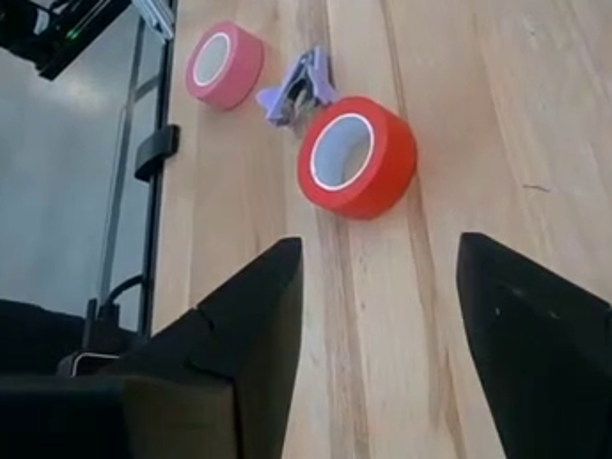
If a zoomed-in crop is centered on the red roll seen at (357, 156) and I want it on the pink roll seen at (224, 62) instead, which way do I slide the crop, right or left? left
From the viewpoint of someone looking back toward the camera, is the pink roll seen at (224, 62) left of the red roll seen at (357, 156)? no
